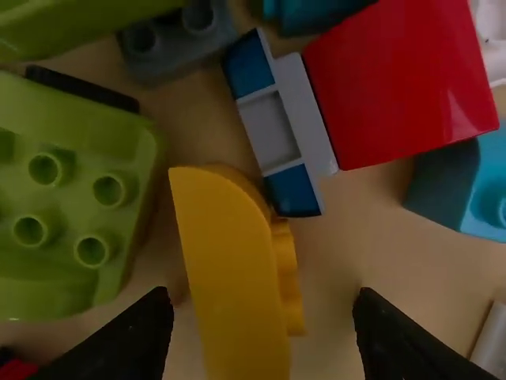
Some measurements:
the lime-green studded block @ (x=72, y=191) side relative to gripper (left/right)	left
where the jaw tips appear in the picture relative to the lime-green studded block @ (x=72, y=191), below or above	below
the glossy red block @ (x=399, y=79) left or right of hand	right
